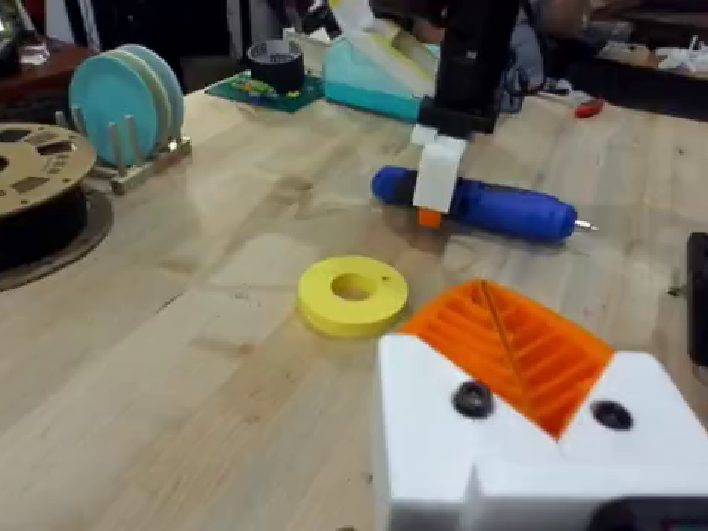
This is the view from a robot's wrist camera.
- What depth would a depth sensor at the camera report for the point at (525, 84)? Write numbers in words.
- Eighty-seven centimetres.
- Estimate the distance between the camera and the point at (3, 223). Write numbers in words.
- Forty-three centimetres.
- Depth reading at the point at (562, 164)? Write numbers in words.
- Sixty-eight centimetres.
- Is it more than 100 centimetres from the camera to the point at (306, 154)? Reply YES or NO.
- NO.
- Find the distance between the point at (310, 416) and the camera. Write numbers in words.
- Thirty-five centimetres.
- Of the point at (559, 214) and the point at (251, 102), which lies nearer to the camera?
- The point at (559, 214).
